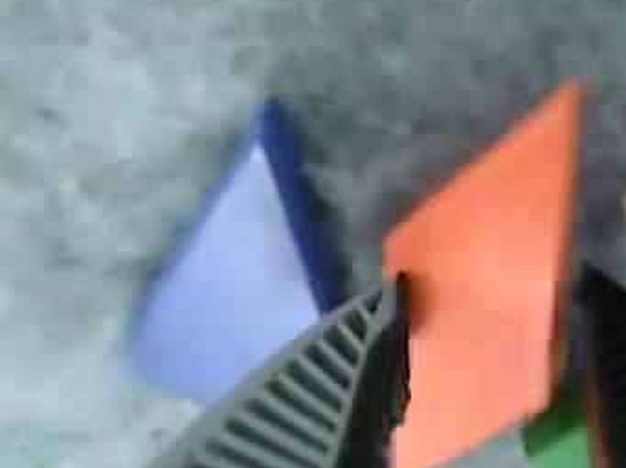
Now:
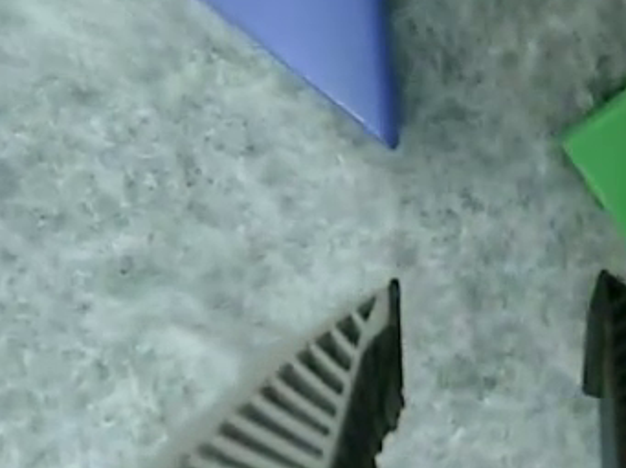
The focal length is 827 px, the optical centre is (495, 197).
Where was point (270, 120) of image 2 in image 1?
hidden
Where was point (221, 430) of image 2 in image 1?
on the gripper
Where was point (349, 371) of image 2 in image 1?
on the gripper
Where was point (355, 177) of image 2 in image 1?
out of view
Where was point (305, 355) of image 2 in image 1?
on the gripper
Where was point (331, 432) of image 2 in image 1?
on the gripper
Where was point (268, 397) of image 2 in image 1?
on the gripper
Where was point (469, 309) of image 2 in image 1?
out of view
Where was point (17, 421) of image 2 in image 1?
out of view
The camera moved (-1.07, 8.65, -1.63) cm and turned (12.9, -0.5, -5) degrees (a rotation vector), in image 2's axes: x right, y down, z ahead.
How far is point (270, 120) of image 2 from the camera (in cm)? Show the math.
In image 1: hidden, so can't triangulate
Estimated depth ≈ 14.7 cm
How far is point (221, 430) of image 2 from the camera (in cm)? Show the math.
In image 1: it moves with the camera, so can't triangulate
Estimated depth ≈ 9.3 cm
